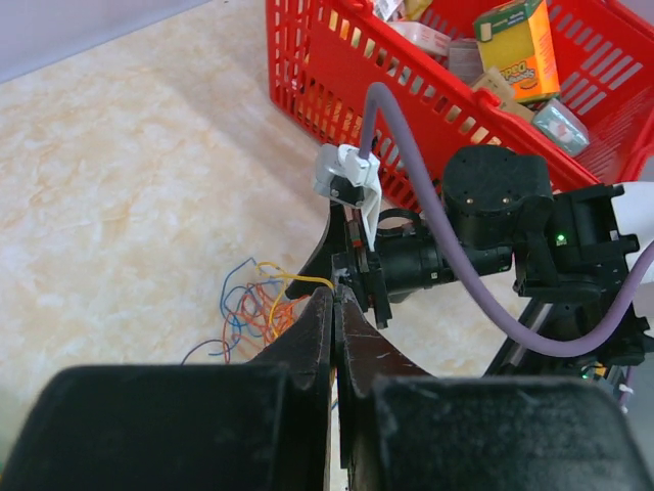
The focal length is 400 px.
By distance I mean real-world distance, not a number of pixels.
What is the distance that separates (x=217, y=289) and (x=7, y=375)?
211 millimetres

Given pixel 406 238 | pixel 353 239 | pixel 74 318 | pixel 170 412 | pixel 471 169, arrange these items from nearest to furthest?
pixel 170 412 → pixel 471 169 → pixel 353 239 → pixel 406 238 → pixel 74 318

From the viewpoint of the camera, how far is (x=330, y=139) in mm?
568

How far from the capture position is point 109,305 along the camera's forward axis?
43.0 centimetres

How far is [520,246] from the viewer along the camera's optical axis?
0.965ft

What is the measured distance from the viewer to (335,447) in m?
0.094

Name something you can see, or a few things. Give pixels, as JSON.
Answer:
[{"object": "yellow wire", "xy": [296, 275]}]

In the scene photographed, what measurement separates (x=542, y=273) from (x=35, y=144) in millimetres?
575

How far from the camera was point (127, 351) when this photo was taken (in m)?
0.414

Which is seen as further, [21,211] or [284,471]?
[21,211]

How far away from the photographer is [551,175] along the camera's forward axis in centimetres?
35.5

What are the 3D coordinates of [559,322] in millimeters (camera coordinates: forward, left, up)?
(522, -300, -101)

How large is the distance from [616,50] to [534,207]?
42.3 centimetres

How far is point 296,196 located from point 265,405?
1.708 ft

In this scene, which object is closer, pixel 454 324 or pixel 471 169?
pixel 471 169

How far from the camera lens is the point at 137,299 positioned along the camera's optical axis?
439 mm

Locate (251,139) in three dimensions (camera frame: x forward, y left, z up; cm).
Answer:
(56.9, 11.5, 15.2)

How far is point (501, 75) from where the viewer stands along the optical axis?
53.7cm
